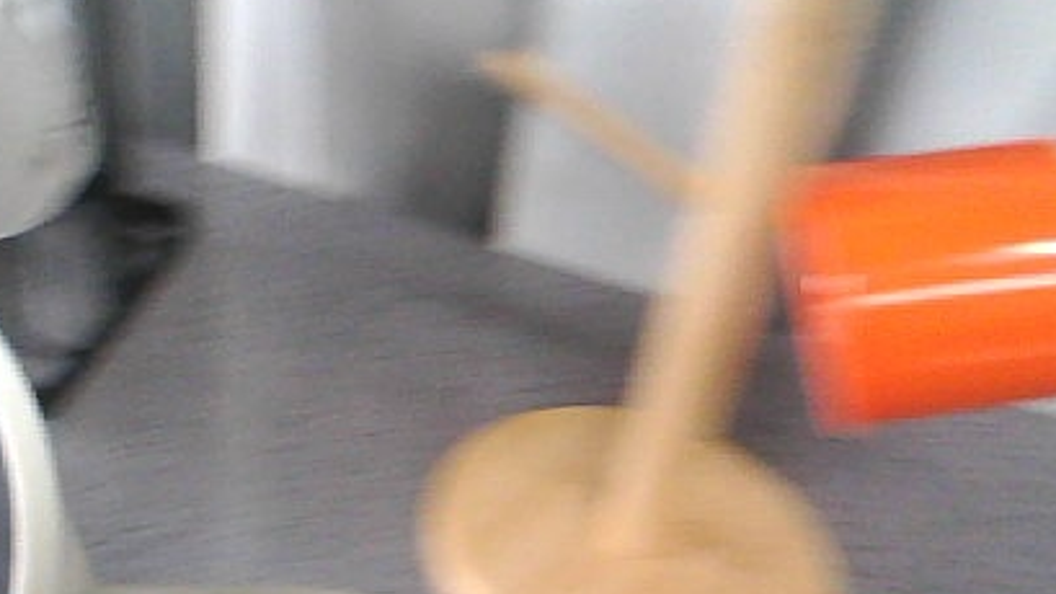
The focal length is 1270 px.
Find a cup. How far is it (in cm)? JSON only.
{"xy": [959, 282], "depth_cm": 31.6}
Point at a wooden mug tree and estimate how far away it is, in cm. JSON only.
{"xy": [631, 559], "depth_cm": 41.8}
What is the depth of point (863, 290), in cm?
31.8
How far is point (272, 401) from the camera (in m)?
0.460
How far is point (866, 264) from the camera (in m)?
0.319
